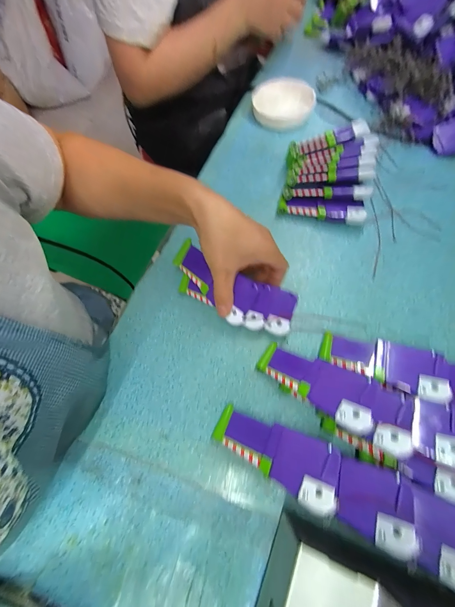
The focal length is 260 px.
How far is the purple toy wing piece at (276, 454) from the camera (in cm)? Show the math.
Edges: (220, 416), (337, 503)
Actual size ≈ 13.9 cm
Apparent size = √((337 − 220)² + (503 − 416)²) = 146 px
Depth = focal length × actual size ÷ apparent size = 260 × 13.9 ÷ 146 = 24.8 cm
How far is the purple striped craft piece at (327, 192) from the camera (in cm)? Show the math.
Edges: (282, 192), (372, 192)
Actual size ≈ 12.8 cm
Apparent size = 372 − 282 = 90 px
Depth = focal length × actual size ÷ apparent size = 260 × 12.8 ÷ 90 = 37.0 cm
